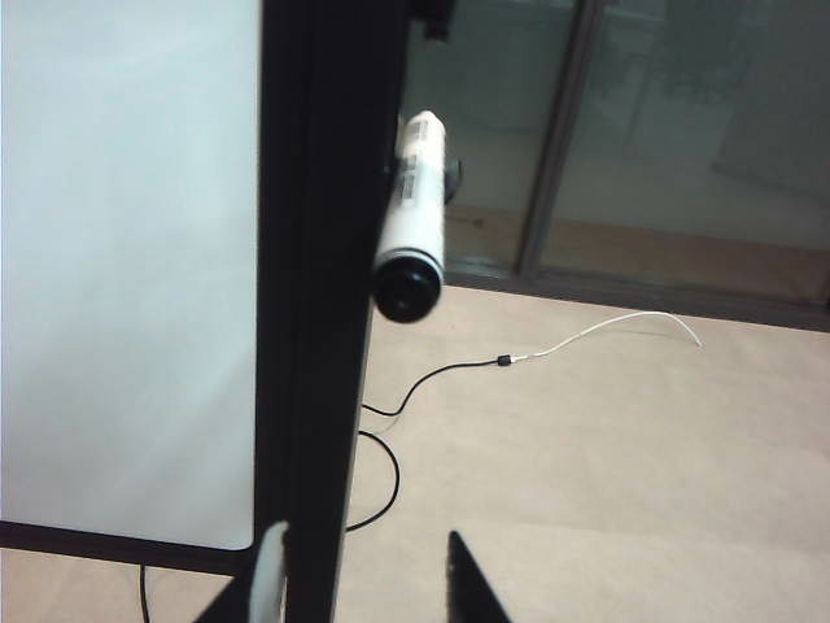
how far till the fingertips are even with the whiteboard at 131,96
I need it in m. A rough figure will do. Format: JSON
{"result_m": 0.11}

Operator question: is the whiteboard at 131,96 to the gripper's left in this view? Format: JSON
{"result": true}

